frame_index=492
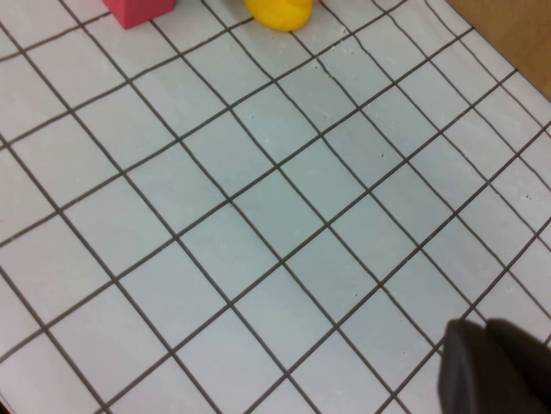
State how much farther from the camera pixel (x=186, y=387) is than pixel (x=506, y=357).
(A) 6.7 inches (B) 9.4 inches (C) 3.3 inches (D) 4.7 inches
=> (A) 6.7 inches
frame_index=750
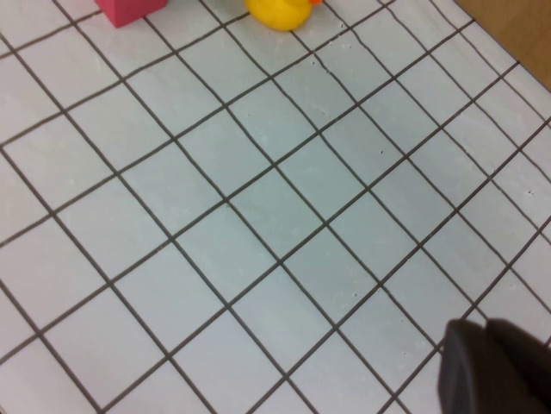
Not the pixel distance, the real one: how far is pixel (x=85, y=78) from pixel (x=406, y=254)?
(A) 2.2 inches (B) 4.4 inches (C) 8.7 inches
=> (C) 8.7 inches
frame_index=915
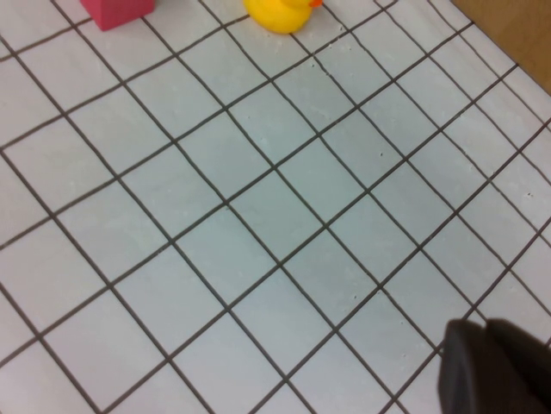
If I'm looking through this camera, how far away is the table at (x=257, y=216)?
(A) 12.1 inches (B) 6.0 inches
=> (A) 12.1 inches
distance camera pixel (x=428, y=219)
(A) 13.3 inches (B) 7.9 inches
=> (A) 13.3 inches
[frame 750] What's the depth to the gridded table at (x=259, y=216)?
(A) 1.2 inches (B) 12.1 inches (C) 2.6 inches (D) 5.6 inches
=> (B) 12.1 inches
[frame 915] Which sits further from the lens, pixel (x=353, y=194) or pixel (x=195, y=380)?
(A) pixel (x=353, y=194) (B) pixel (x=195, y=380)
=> (A) pixel (x=353, y=194)
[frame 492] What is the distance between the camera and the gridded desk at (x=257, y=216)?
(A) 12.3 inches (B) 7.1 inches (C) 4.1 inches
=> (A) 12.3 inches
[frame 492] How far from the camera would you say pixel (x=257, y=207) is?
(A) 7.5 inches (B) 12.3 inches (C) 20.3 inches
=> (B) 12.3 inches
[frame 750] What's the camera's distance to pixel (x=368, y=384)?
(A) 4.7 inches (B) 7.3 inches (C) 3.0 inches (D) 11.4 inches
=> (D) 11.4 inches
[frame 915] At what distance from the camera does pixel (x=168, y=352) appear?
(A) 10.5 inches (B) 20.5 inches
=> (A) 10.5 inches
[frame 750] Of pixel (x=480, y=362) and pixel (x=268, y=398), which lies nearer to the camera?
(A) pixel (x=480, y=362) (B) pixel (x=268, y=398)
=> (A) pixel (x=480, y=362)
